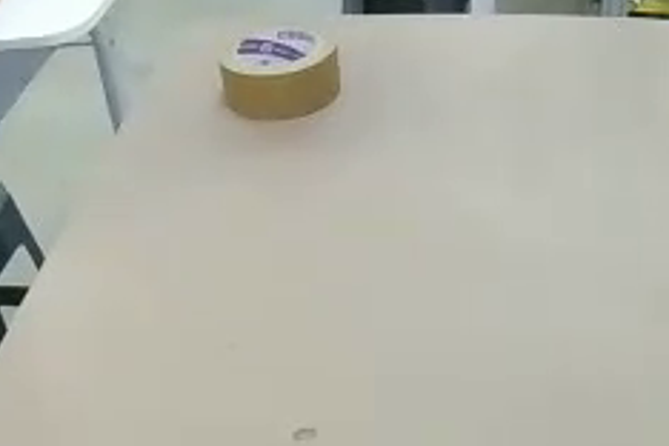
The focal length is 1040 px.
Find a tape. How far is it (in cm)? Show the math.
Location: (278, 72)
Endpoints: (221, 74), (338, 74)
Apparent size = 338 - 221 = 117 px
True size ~ 10.6 cm
Depth = focal length * true size / apparent size = 1040 * 10.6 / 117 = 94.2 cm
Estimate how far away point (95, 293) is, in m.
0.763
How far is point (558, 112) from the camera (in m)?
0.898
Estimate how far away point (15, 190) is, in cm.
254.1
